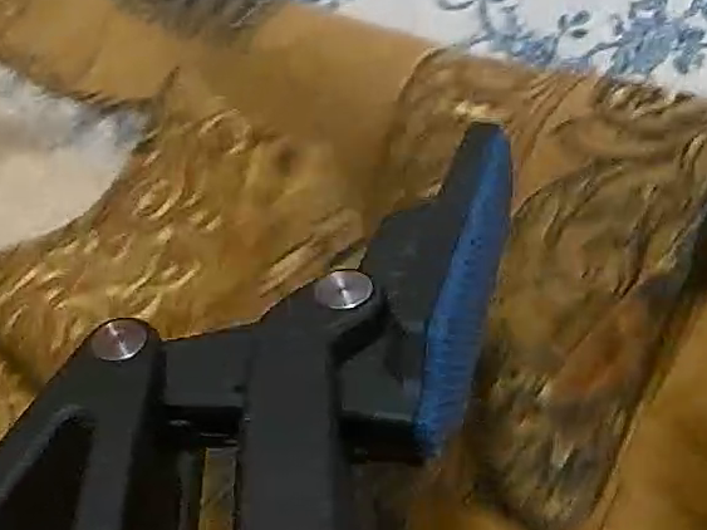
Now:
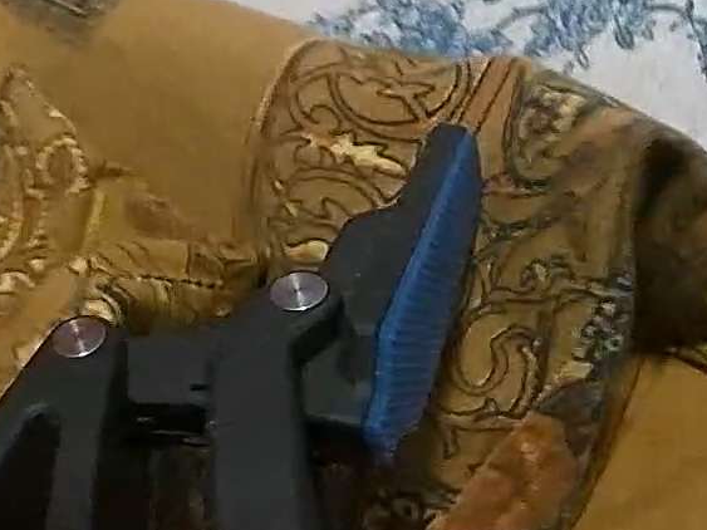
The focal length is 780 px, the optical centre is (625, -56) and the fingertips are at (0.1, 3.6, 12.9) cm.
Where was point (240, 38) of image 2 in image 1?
[384, 48]
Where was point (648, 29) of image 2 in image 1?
[699, 60]
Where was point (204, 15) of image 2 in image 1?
[348, 32]
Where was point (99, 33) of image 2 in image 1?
[253, 43]
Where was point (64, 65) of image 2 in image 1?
[221, 67]
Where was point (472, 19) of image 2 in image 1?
[565, 49]
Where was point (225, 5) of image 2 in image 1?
[366, 25]
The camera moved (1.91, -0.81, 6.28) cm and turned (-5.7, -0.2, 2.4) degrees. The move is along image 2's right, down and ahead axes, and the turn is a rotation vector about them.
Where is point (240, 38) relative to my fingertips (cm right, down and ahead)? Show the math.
Match in image 1: (384, 48)
Lens distortion: too large to triangulate
Estimated depth ≈ 14.9 cm
Right of the camera ≈ -8.1 cm
Down from the camera ≈ 2.0 cm
From the fingertips = (right, down, depth) - fingertips = (-8.1, 2.0, 14.9) - (0.1, 3.6, 12.9) = (-8.2, -1.6, 2.0) cm
Between the fingers? no
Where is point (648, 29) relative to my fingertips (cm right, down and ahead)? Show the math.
Match in image 1: (699, 60)
Lens distortion: small
Without the rotation = (699, 60) rotated by (5.7, 0.2, -2.4) degrees = (704, -22)
Parallax in x = 704 - 648 = 56 px
Pixels from centre = 704 - 625 = 79 px
Depth = (focal length × move right - pixels from centre × move ahead) / parallax = (780 × 1.91 - 79 × 6.28) / 56 = (1489.8 - 496.12) / 56 = 993.68 / 56 = 17.7 cm
Right of the camera = (x - centre x) × depth / focal length = (648 - 625) × 17.7 / 780 = 0.5 cm
Down from the camera = (y - centre y) × depth / focal length = (29 - (-56)) × 17.7 / 780 = 1.9 cm
From the fingertips = (right, down, depth) - fingertips = (0.5, 1.9, 17.7) - (0.1, 3.6, 12.9) = (0.4, -1.7, 4.8) cm
Between the fingers? no
